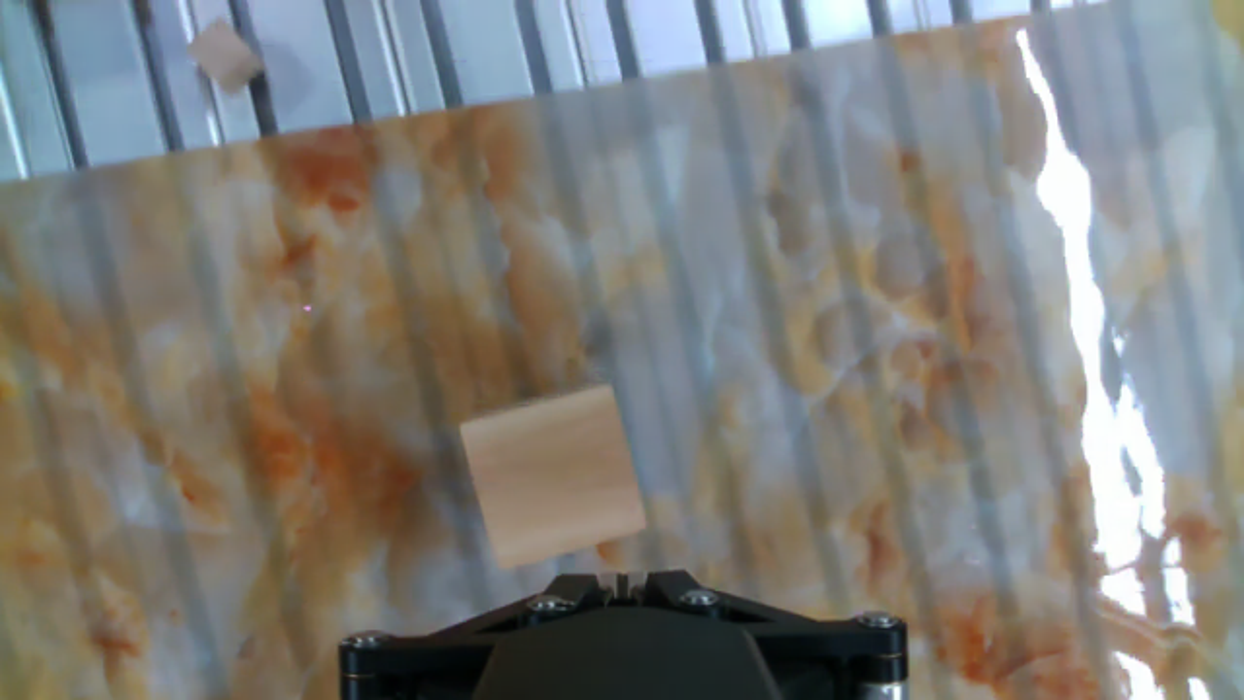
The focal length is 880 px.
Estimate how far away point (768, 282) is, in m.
0.41
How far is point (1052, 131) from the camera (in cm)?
41.9
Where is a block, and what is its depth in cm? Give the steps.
Position in the image: (551, 465)
Endpoints: (479, 497), (629, 455)
Size in the image = sqrt((629 - 479)^2 + (497 - 455)^2) = 156 px
Real size ≈ 6.0 cm
Depth = focal length * real size / size in the image = 880 * 6.0 / 156 = 33.8 cm
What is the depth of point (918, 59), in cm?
41.0
